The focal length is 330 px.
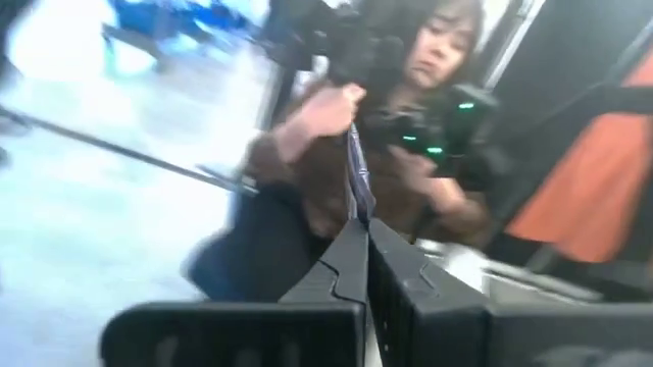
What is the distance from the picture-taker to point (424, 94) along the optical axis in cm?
62.6

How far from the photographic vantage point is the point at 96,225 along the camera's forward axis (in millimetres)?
1387

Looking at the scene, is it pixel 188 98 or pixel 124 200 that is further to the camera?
pixel 188 98

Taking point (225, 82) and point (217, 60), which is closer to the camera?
point (225, 82)

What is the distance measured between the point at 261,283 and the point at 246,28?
3589mm

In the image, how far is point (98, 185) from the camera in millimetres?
1599

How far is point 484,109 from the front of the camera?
1.682ft

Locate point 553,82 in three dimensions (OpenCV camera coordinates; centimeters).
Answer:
(75.6, -33.4, 109.3)

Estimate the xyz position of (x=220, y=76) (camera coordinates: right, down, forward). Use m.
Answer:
(-1.051, -1.048, 3.280)

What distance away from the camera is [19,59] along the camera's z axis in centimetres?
211.8

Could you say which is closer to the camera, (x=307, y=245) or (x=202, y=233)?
(x=307, y=245)

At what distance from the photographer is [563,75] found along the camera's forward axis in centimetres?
107.7

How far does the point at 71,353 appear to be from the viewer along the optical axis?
96.7 centimetres

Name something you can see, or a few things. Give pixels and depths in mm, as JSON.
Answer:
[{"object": "person", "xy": [429, 92], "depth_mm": 626}]

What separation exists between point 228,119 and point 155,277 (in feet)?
5.192

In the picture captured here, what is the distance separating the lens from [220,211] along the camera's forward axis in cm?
176.6

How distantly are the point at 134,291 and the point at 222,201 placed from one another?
71.5 cm

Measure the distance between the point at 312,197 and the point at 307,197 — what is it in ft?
0.044
